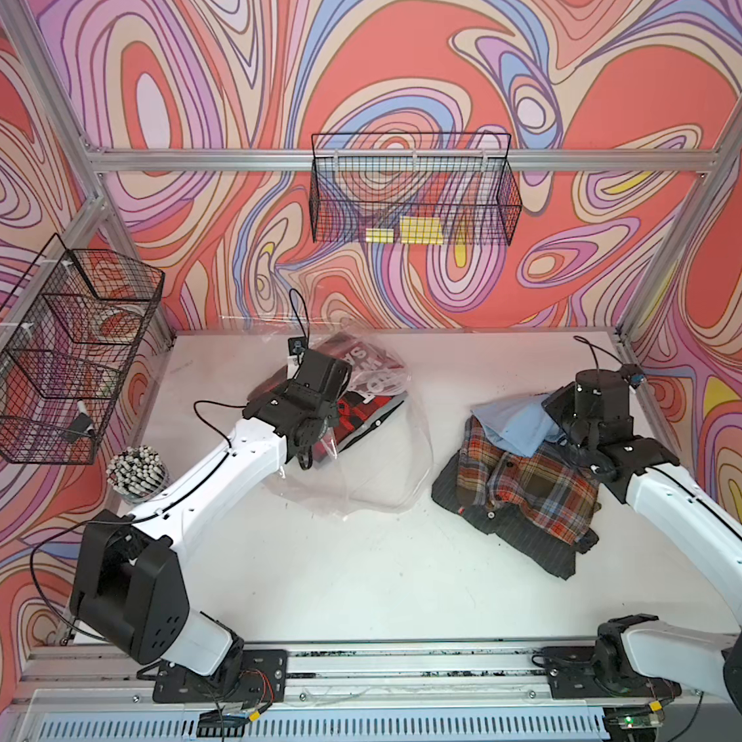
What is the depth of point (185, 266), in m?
1.118
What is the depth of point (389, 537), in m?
0.894
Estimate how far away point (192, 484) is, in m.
0.484
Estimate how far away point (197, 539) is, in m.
0.470
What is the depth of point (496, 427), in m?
0.926
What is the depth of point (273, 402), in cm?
60.0
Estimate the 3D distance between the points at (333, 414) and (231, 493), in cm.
28.4
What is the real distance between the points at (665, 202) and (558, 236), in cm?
21.5
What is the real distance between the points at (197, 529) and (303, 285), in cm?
79.0
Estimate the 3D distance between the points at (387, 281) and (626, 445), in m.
0.702
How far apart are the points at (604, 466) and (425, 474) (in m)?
0.404
